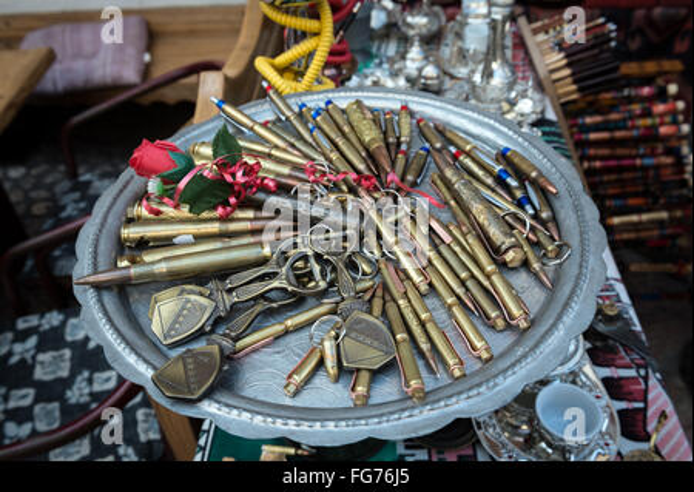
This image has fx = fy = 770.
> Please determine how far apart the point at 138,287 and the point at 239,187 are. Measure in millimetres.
141 millimeters
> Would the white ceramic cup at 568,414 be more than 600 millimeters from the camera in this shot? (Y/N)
Y
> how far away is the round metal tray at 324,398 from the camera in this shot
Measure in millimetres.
674 millimeters
